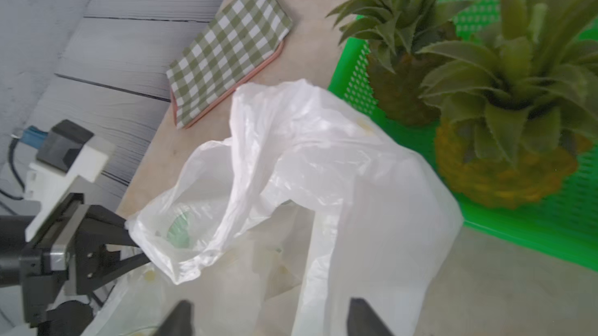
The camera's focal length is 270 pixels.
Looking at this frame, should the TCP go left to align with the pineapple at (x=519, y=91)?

no

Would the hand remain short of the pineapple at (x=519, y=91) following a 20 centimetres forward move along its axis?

no

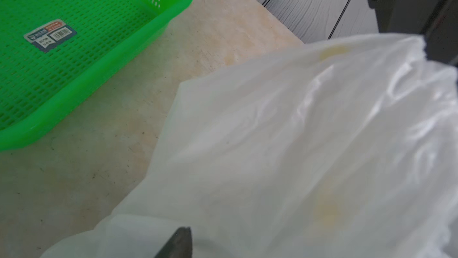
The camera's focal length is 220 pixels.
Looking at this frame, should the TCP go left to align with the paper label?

yes

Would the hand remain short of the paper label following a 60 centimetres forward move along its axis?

no

